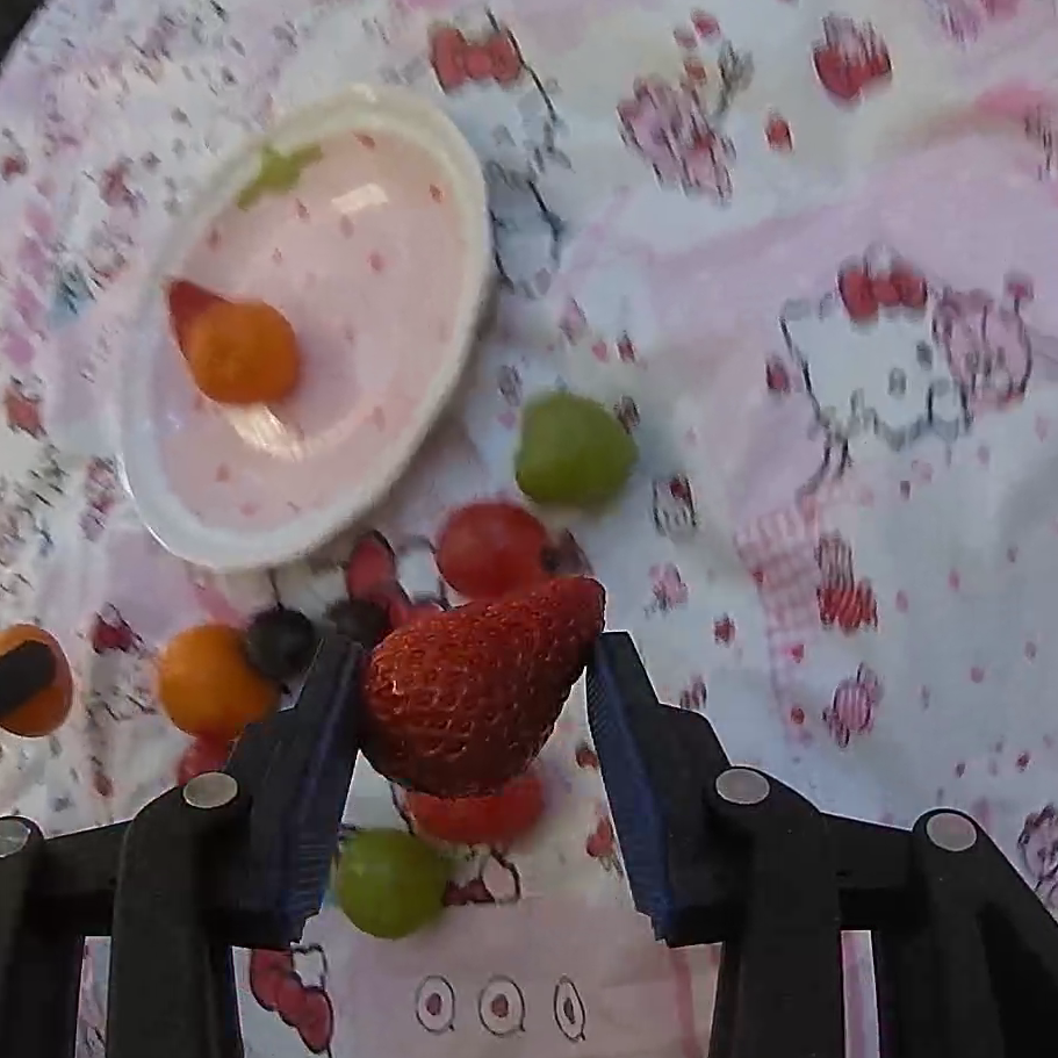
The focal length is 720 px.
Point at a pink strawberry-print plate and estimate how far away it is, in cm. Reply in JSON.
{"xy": [372, 247], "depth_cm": 27.5}
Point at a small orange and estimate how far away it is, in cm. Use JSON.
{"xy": [210, 693], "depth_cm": 22.7}
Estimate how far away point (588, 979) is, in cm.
14.7
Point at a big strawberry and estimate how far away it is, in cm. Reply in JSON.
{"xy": [468, 688], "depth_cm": 10.7}
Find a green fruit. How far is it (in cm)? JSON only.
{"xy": [577, 452], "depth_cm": 18.2}
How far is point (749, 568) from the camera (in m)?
0.163
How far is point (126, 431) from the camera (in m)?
0.299
